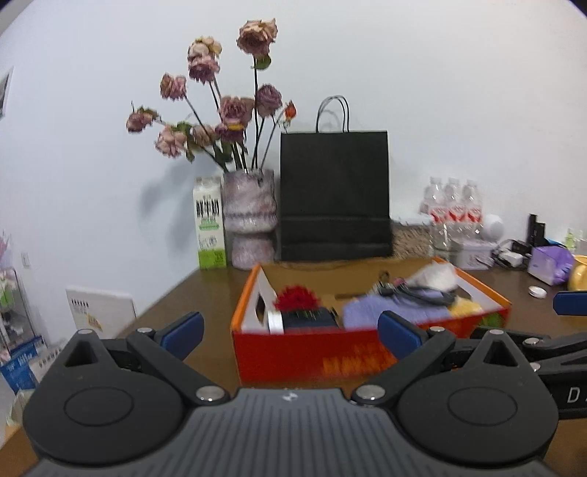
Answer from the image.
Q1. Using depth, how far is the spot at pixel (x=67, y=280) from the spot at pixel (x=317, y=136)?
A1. 45.9 inches

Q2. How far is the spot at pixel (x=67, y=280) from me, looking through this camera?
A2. 35.5 inches

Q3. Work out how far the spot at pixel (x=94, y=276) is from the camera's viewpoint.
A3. 34.4 inches

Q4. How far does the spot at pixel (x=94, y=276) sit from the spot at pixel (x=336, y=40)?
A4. 46.3 inches

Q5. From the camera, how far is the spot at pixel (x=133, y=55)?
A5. 26.0 inches

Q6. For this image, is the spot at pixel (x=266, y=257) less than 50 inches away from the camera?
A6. yes

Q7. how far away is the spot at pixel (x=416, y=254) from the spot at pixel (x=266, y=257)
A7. 14.7 inches

